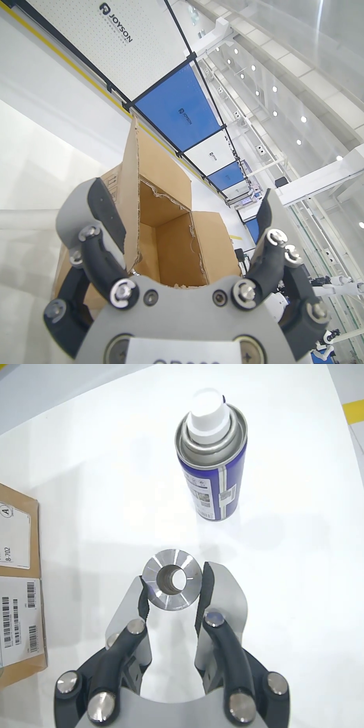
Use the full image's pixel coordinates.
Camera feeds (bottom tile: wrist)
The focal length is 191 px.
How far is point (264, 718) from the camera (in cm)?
6.0
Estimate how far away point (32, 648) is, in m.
0.23
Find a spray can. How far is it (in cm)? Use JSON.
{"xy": [213, 480], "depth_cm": 12.2}
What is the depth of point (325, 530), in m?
0.17
